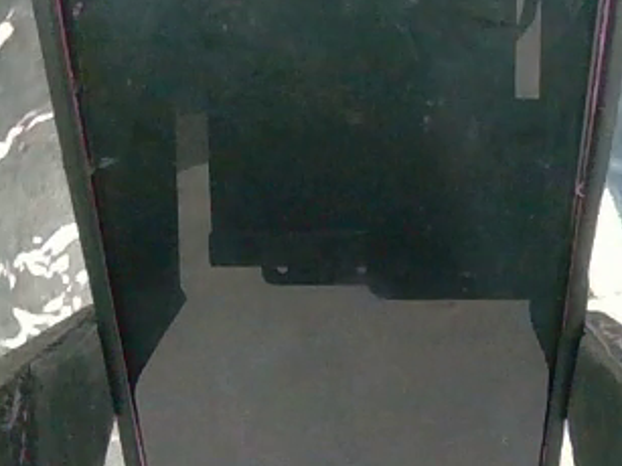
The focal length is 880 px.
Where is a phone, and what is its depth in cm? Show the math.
Position in the image: (329, 33)
Opposite edges: (84, 149), (604, 149)
Size in the image = 604 - 84 = 520 px
Actual size: about 6.9 cm
Depth = focal length * actual size / size in the image = 880 * 6.9 / 520 = 11.7 cm
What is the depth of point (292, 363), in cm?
13.2
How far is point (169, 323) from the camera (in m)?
0.13
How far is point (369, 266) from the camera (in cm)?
12.3
